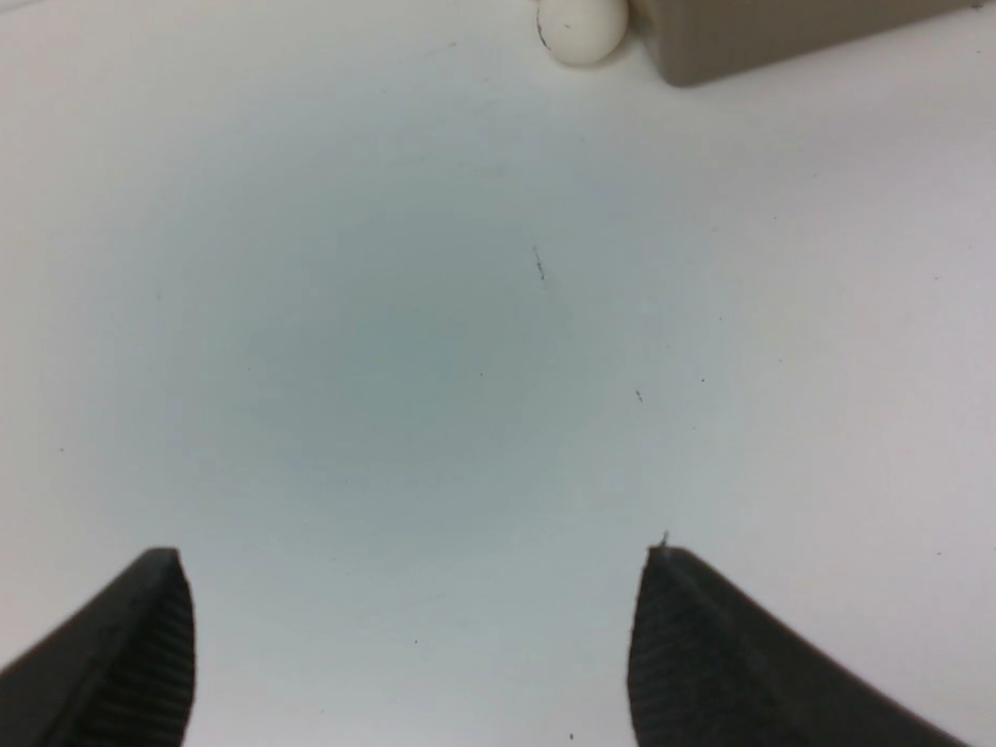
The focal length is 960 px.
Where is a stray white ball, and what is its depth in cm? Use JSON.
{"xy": [596, 30], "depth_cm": 41.3}
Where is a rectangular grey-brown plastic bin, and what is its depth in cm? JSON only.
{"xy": [719, 27], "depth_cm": 37.5}
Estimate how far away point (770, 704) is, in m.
0.08
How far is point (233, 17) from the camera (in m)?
0.49
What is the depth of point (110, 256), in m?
0.43
